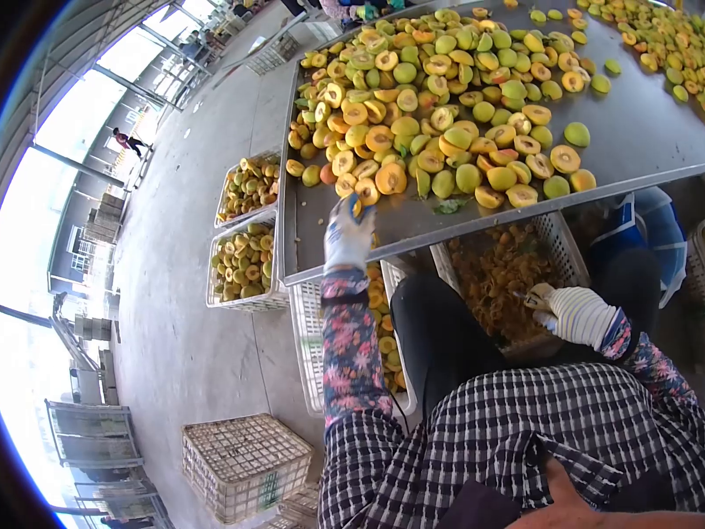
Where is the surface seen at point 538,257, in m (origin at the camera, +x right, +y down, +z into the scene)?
(0.590, -0.025, 0.721)

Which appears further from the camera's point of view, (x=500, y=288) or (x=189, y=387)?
(x=189, y=387)

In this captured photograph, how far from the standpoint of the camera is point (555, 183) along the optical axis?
41.2 cm

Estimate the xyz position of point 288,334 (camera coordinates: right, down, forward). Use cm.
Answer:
(-31.4, 32.9, 125.2)

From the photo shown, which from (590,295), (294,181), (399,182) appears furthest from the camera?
(294,181)

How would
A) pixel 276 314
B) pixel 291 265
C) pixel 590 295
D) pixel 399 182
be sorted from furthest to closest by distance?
pixel 276 314
pixel 291 265
pixel 399 182
pixel 590 295

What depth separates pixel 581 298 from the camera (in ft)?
0.93

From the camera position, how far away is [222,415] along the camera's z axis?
4.705ft

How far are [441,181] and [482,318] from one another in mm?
466

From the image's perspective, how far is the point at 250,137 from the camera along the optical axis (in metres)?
2.11

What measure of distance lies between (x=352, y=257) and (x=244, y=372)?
4.284 feet

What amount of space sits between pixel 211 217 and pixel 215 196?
211mm

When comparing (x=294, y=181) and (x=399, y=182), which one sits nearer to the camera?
(x=399, y=182)

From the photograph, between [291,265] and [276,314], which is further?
[276,314]

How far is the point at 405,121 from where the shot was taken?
1.896ft

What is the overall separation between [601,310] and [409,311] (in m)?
0.34

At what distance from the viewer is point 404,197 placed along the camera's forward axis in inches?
24.43

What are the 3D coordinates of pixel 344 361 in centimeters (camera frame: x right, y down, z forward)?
(-1.5, 14.1, 38.1)

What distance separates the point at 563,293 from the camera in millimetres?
310

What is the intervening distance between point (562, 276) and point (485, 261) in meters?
0.28

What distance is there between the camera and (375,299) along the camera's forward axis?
2.990 feet

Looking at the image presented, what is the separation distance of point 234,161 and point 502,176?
91.78 inches

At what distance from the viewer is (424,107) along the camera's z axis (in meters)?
0.61
